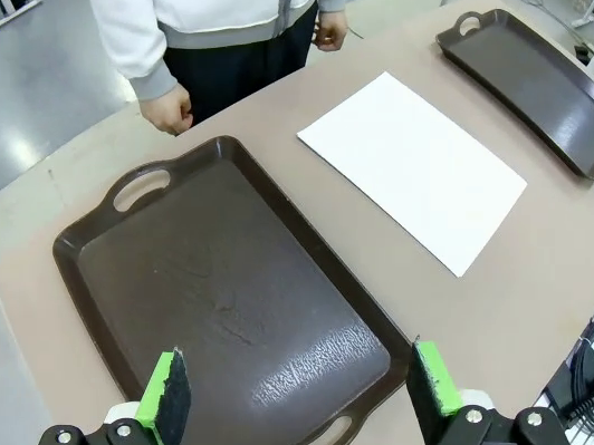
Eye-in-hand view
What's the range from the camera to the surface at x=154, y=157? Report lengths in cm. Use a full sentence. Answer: Measured from the camera, the surface at x=154, y=157 is 54.7 cm away.
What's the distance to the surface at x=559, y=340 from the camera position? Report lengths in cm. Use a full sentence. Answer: From where the picture was taken, the surface at x=559, y=340 is about 45.1 cm away.
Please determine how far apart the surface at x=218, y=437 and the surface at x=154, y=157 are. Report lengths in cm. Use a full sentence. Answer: Measured point to point, the surface at x=218, y=437 and the surface at x=154, y=157 are 38.1 cm apart.
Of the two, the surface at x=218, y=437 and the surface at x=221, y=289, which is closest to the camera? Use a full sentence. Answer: The surface at x=218, y=437 and the surface at x=221, y=289 differ in depth, and the closer of them is the surface at x=218, y=437.
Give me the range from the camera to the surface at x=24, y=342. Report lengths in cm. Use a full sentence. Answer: From the lens, the surface at x=24, y=342 is about 42.2 cm away.
